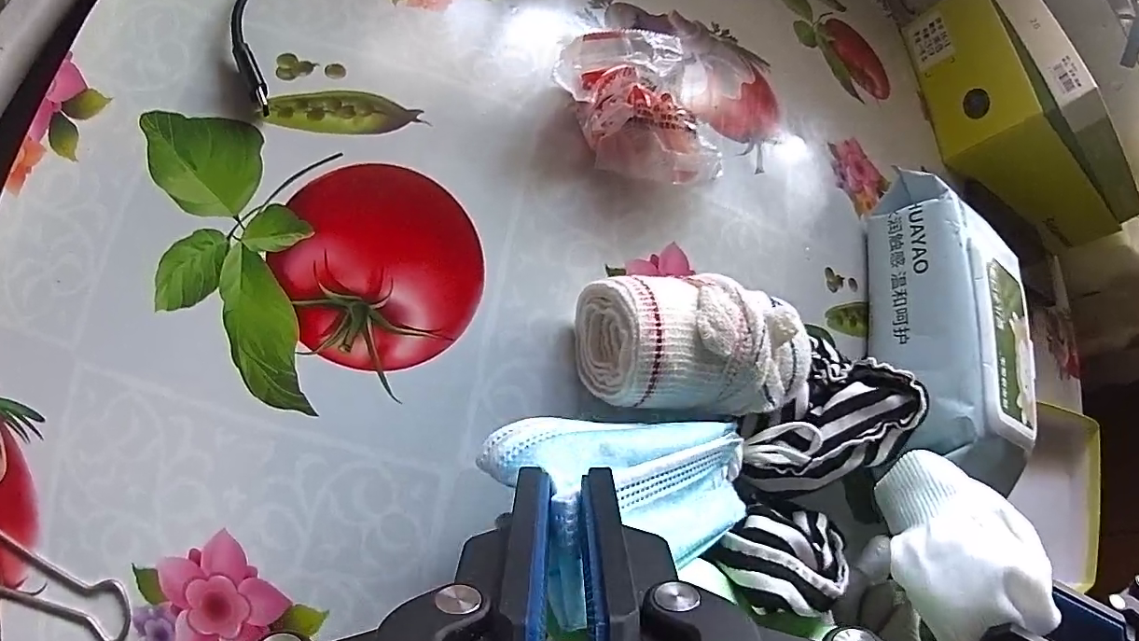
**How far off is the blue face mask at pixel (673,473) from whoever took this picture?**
The camera is 15.0 cm from the blue face mask at pixel (673,473).

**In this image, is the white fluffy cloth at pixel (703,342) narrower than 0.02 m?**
No.

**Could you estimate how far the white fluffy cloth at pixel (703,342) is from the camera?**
16.3 cm, roughly.

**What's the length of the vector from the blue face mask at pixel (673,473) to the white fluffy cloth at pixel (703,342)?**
Estimated: 3.9 cm.

